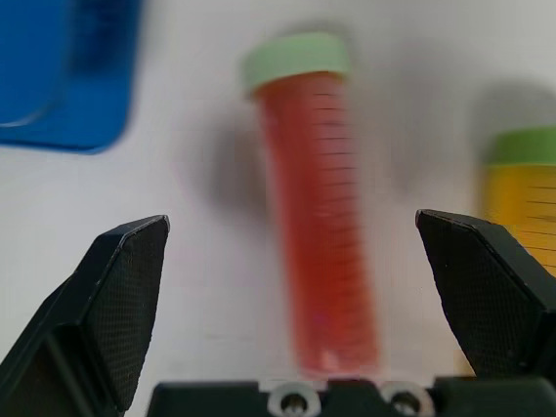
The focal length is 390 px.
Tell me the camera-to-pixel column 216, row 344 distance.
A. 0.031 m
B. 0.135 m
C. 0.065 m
B.

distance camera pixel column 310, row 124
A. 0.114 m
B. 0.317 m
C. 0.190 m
A.

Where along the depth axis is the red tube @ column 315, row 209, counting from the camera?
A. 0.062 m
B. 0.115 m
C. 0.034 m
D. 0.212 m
B.

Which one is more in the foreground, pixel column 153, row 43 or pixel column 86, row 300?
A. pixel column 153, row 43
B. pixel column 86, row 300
B.

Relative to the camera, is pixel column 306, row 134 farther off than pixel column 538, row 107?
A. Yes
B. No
B.

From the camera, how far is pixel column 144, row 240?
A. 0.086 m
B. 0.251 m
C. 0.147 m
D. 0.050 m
A.

